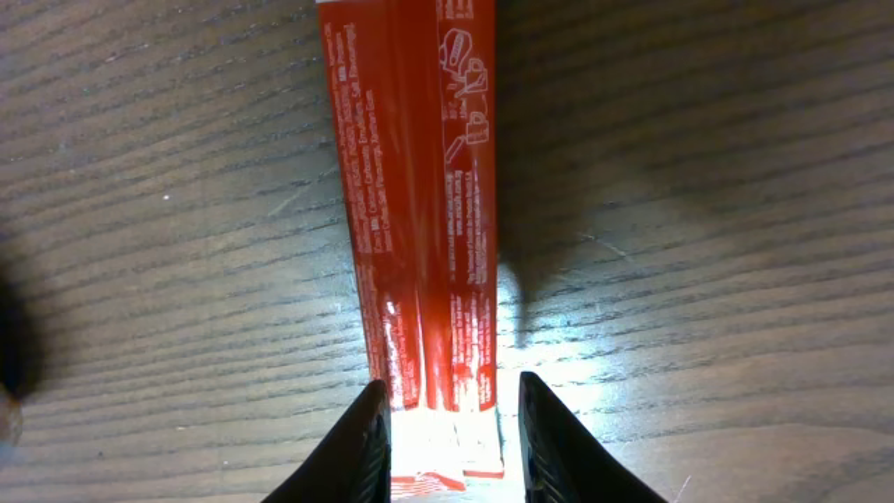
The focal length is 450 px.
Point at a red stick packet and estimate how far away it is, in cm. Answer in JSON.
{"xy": [408, 48], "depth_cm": 7.6}
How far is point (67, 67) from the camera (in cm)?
8.8
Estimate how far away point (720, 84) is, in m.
0.080
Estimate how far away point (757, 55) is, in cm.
7.8
